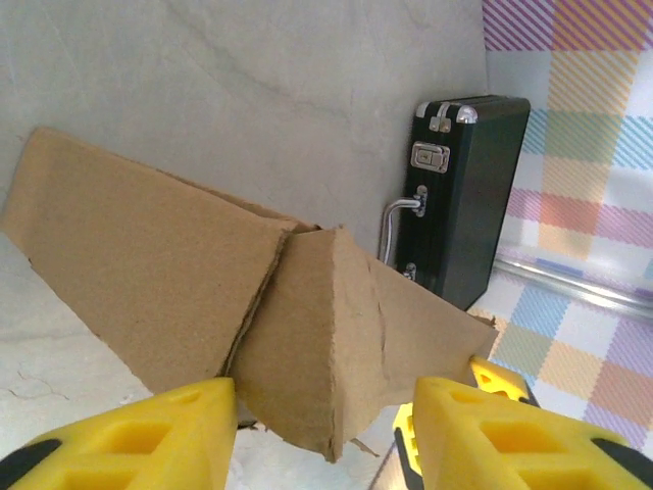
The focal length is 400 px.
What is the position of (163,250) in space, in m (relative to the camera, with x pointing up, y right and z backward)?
(-0.001, -0.044, -0.113)

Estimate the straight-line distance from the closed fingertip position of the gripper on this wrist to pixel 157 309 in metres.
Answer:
0.052

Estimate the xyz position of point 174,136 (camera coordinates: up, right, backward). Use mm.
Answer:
(63, -84, -230)

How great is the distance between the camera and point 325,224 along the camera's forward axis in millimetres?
368

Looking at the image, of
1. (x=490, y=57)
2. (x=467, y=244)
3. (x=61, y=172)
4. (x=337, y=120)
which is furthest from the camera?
(x=490, y=57)

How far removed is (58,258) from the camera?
14.4 centimetres

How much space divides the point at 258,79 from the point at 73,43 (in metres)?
0.111

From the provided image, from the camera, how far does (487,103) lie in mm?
425

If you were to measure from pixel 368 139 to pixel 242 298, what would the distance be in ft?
1.028

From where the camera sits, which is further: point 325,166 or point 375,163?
point 375,163

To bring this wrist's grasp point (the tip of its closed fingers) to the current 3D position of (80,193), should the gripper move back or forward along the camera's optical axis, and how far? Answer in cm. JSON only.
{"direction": "forward", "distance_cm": 5.0}

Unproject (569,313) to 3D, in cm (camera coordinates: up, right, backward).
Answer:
(-13.8, 50.7, -80.8)

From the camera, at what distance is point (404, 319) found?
0.148 metres

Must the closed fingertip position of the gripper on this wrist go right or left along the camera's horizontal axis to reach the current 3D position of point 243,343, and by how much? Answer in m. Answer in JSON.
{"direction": "left", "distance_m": 0.019}

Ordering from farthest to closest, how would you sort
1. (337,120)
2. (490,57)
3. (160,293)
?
1. (490,57)
2. (337,120)
3. (160,293)

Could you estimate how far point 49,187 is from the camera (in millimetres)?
157

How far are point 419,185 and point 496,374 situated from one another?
0.779 feet

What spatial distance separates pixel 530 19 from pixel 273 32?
36.1 cm

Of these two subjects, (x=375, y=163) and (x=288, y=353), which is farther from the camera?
(x=375, y=163)

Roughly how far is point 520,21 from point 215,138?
0.420 meters

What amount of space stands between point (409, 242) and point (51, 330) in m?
0.360

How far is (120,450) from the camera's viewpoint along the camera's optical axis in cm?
7.1

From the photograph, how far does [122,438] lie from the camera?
71mm

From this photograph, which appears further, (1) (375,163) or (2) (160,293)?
(1) (375,163)

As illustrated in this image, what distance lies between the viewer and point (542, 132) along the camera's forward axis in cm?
57.6

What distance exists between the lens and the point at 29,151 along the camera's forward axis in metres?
0.174

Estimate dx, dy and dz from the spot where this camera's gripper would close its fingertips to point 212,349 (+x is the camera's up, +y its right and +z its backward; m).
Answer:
(0.010, -0.027, -0.004)
